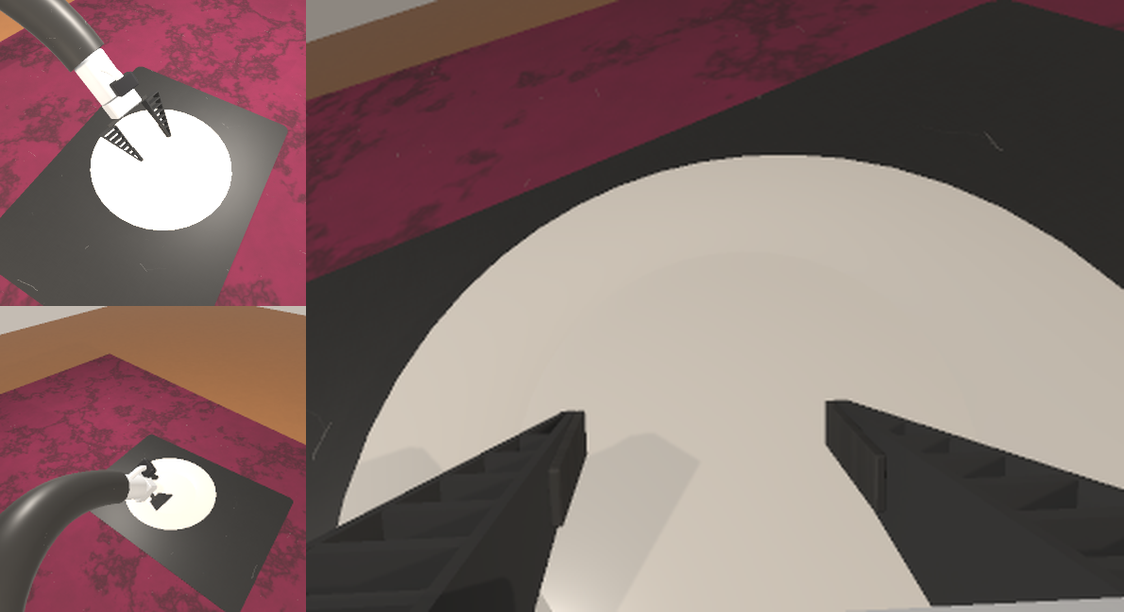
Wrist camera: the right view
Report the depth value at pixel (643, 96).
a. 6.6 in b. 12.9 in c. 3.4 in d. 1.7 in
b

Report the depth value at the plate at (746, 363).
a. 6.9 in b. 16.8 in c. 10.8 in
a

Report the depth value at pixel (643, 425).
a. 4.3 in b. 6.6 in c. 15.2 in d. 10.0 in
b

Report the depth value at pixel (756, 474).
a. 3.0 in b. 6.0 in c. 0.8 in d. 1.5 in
b

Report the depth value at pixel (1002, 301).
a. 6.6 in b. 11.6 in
a

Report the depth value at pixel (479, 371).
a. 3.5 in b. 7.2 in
b

